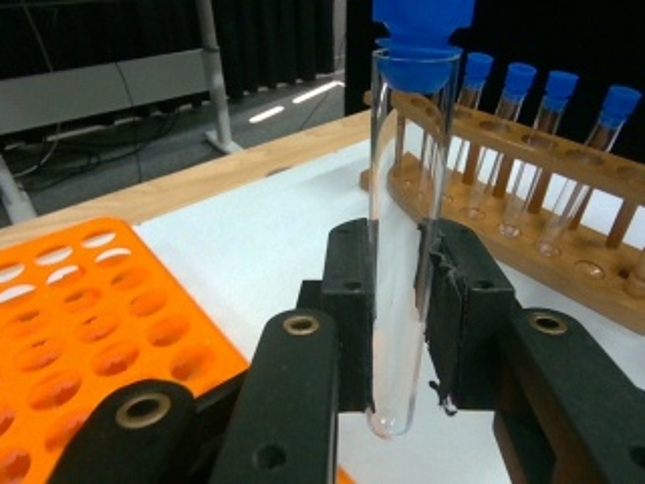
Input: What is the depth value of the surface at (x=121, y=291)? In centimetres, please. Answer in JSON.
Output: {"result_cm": 21.9}
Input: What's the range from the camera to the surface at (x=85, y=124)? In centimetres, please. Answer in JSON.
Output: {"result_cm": 192.5}
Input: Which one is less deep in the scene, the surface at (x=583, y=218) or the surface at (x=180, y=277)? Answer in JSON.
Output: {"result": "surface at (x=180, y=277)"}
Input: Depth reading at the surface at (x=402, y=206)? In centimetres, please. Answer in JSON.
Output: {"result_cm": 7.0}
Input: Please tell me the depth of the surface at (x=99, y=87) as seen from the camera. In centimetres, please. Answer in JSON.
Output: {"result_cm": 149.3}
